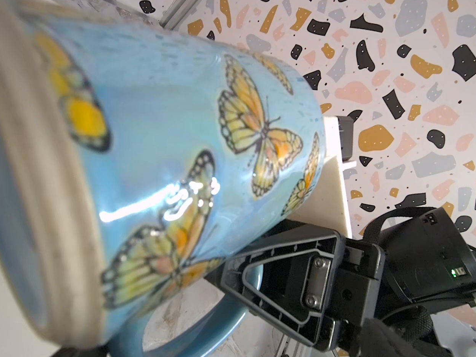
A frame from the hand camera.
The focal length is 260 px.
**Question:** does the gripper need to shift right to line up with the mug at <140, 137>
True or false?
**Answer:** false

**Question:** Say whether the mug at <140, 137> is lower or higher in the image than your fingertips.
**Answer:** higher

